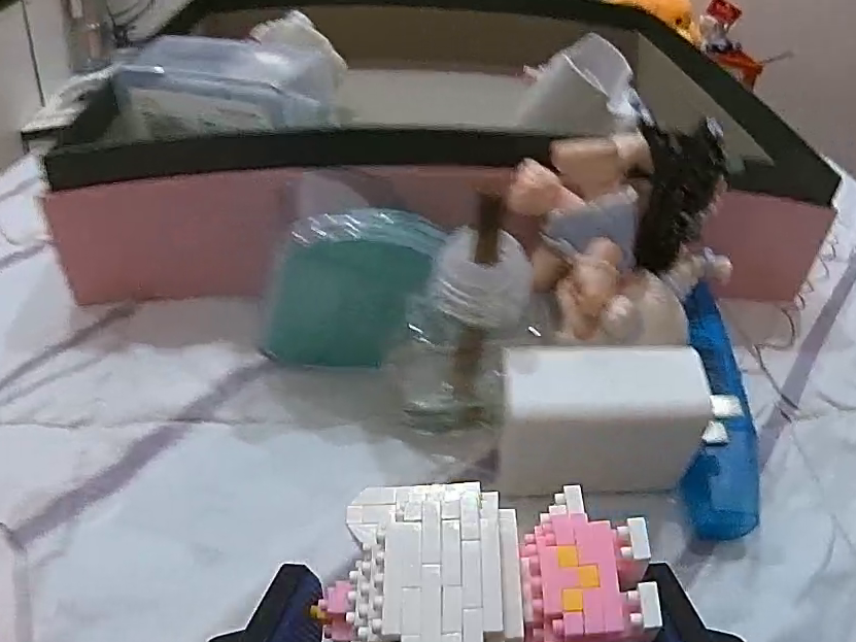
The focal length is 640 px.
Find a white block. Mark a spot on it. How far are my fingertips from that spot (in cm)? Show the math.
Where the fingertips would meet: at (467, 578), depth ≈ 13.1 cm
White block: at (601, 419), depth ≈ 14.2 cm
Ahead = object depth - fingertip depth = 14.2 - 13.1 = 1.1 cm
Right of the fingertips ≈ 3.0 cm
Down from the fingertips ≈ -3.3 cm
Distance = √(ahead² + right² + down²) = √(1.1² + 3.0² + (-3.3)²) = 4.6 cm
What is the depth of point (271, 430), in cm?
16.9
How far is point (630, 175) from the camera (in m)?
0.163
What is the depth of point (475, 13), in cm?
33.8
